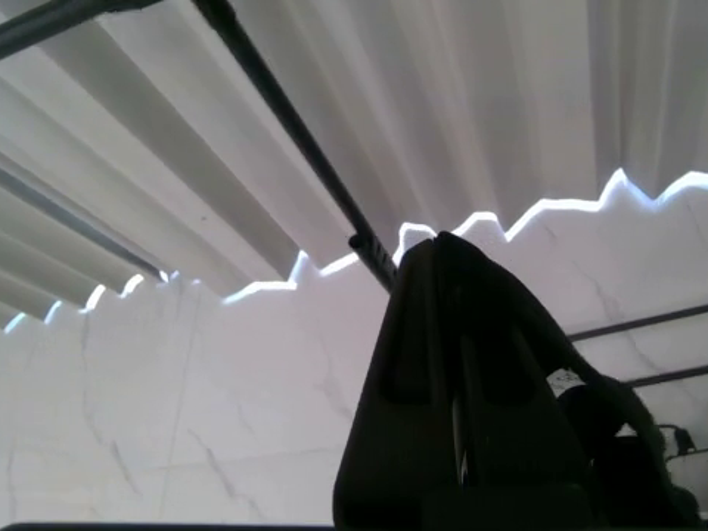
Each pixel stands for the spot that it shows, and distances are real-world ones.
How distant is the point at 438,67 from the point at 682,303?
0.82 m

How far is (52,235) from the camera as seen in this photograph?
151.3cm

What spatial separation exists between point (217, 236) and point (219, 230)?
3.1 centimetres

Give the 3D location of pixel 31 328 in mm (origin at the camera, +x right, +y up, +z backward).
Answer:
(-1227, -241, -1943)

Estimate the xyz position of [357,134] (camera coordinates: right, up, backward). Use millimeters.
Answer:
(12, 304, -1123)

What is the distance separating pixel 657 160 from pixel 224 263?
1.29 metres

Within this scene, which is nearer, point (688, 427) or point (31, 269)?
point (688, 427)

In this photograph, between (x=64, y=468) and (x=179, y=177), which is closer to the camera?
(x=179, y=177)

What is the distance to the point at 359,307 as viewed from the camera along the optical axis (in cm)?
144.1

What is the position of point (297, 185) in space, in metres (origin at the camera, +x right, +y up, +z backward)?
(-0.143, 0.209, -1.269)

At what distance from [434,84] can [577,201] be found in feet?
2.05

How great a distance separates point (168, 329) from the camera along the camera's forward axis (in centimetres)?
168.2

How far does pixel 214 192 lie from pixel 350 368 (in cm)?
60.0

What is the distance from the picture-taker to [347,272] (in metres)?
1.51

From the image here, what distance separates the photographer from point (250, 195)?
1337 millimetres

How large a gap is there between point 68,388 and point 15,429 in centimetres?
22.8

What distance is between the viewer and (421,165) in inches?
47.03

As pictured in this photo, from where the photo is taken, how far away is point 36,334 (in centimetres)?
191.7

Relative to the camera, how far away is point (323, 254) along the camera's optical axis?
154.3 cm

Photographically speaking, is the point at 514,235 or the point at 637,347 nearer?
the point at 637,347

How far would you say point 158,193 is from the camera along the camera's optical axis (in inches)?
49.87
